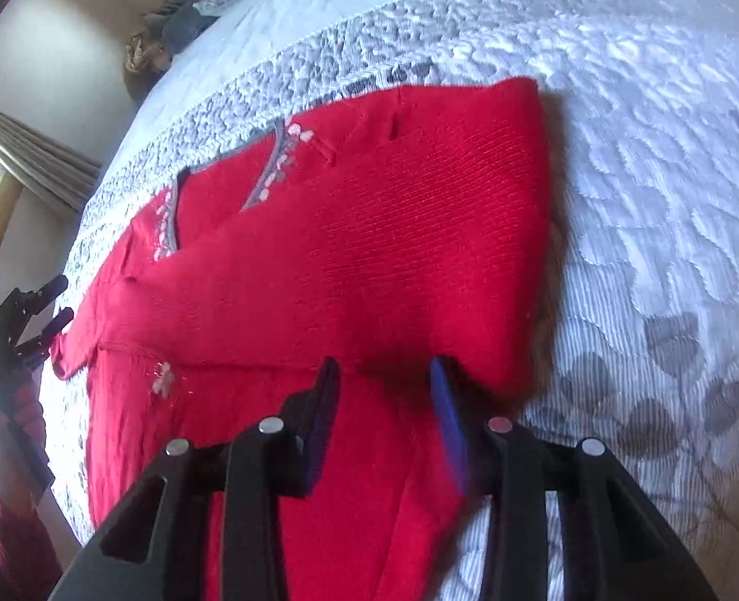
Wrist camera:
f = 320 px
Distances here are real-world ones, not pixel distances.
Going straight from pixel <316, 245> to pixel <565, 89> covers 166 mm.
The estimated depth of pixel <565, 89> from the camera is 121 mm.
Looking through the camera, pixel <181, 202> is about 286 mm away.
Pixel <561, 456> lies at roughly 67 mm from the camera.
